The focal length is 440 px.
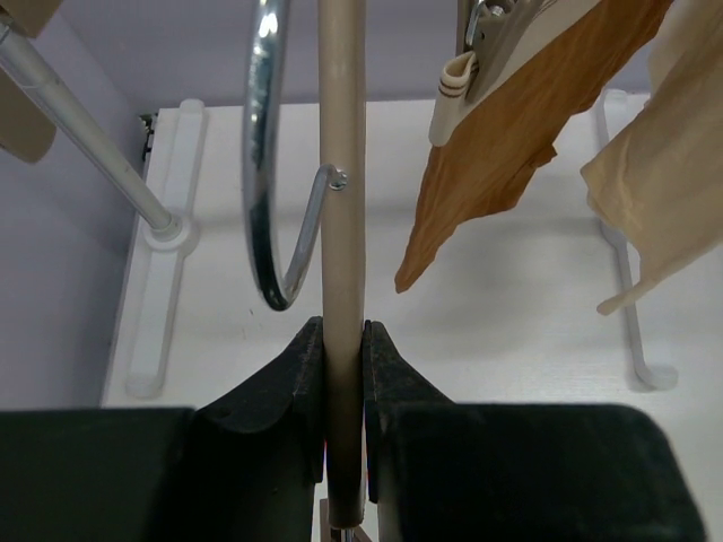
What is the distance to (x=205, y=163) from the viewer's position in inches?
22.19

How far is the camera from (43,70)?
28.7 centimetres

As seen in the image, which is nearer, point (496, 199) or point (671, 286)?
point (496, 199)

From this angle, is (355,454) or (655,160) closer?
(355,454)

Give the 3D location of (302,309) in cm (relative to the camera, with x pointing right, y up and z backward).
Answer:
(-7.0, -3.6, -49.4)

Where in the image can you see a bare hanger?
(340, 169)

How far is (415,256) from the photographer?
29.1cm

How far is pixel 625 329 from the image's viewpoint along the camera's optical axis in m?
0.474

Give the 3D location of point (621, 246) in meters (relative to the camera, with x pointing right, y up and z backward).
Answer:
(0.289, 0.034, -0.493)

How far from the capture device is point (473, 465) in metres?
0.031

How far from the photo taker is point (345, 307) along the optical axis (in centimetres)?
12.2

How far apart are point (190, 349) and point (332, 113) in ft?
1.413

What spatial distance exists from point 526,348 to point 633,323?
0.380ft

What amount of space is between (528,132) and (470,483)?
0.326m

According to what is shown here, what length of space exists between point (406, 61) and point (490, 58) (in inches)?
16.58

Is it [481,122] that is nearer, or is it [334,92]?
[334,92]

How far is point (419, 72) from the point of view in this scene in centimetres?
55.9

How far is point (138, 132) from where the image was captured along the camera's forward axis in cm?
59.8
